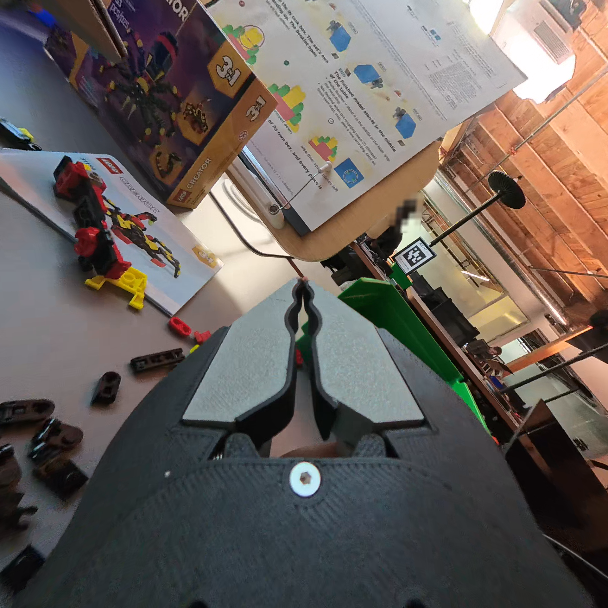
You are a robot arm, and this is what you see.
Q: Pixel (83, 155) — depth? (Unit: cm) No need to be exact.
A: 20 centimetres
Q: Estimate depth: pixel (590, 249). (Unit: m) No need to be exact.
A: 4.14 metres
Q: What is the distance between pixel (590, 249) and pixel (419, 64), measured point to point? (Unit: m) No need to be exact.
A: 5.91 metres
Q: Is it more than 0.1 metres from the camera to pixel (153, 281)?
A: Yes
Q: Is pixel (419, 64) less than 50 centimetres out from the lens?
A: Yes
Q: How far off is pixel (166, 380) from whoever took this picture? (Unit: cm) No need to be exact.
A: 7 centimetres
